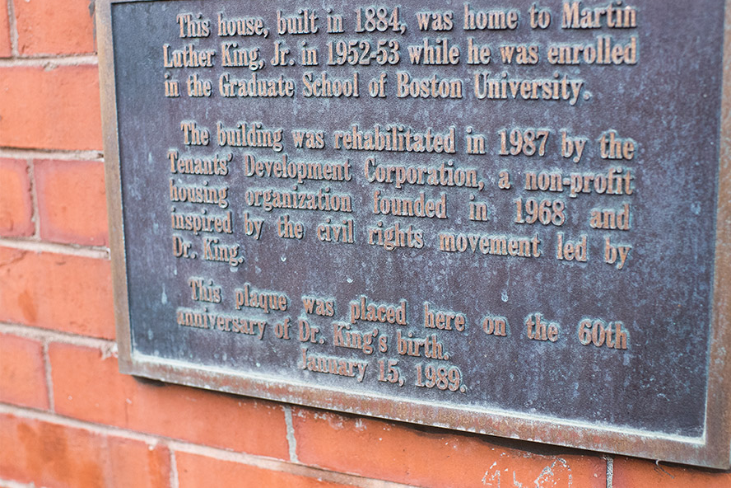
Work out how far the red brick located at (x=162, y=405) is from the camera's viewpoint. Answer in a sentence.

Measured from the camera, the red brick located at (x=162, y=405) is 705 mm away.

